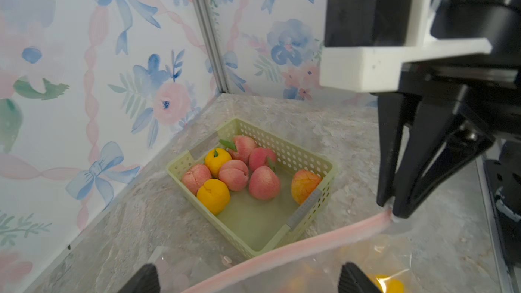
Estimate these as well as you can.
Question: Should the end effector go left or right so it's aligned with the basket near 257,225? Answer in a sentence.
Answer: With the gripper as reference, the basket near 257,225 sits to the right.

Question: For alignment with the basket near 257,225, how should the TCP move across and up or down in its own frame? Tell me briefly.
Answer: Shift 0.012 m to the right and 0.275 m down.

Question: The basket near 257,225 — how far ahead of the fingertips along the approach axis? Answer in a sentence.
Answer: Measured along the approach axis, the fingertips are short of the basket near 257,225 by 0.283 m.

